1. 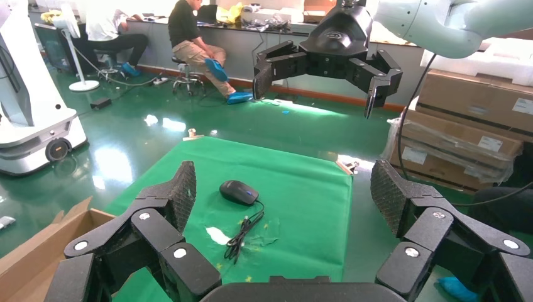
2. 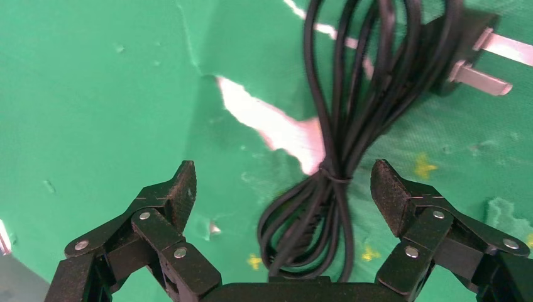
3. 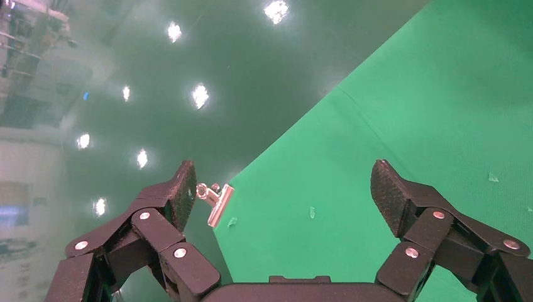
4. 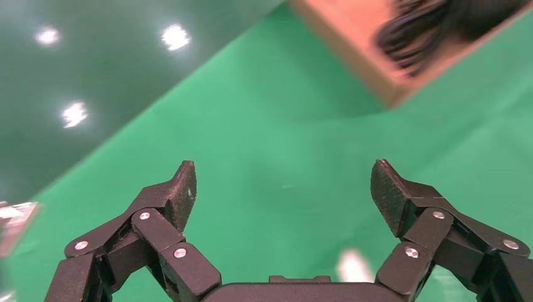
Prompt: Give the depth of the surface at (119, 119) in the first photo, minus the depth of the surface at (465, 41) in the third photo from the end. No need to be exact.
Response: 2.9 m

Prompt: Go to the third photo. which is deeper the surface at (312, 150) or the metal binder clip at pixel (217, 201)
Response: the metal binder clip at pixel (217, 201)

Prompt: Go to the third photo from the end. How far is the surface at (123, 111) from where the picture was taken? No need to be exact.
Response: about 0.2 m

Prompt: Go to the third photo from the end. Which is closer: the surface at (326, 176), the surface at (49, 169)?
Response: the surface at (326, 176)

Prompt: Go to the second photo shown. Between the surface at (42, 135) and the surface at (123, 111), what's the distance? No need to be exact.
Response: about 0.1 m

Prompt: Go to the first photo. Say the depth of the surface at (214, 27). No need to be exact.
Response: about 3.4 m

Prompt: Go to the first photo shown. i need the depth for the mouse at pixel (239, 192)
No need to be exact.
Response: about 0.7 m

